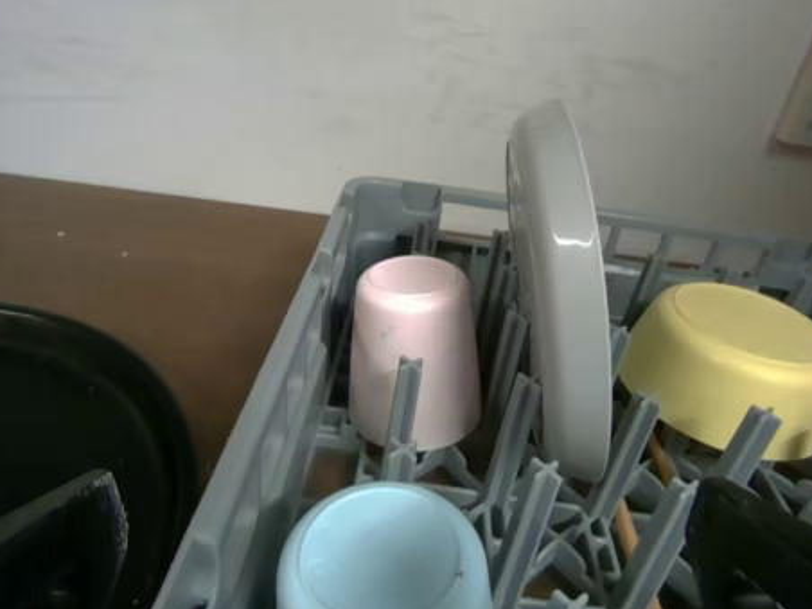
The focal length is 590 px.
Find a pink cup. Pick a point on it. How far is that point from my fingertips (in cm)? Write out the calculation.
Where the fingertips would meet: pixel (396, 506), depth ~ 9.5 cm
Pink cup: pixel (412, 291), depth ~ 28.2 cm
Forward = object depth - fingertip depth = 28.2 - 9.5 = 18.7 cm
Right of the fingertips ~ 0.7 cm
Down from the fingertips ~ -3.5 cm
Straight-line distance = sqrt(forward**2 + right**2 + down**2) = sqrt(18.7**2 + 0.7**2 + (-3.5)**2) = 19.0 cm
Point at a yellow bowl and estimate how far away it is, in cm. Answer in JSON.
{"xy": [728, 354], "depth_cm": 28.9}
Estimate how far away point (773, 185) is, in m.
0.580
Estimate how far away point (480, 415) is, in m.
0.330
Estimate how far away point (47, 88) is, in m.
0.574
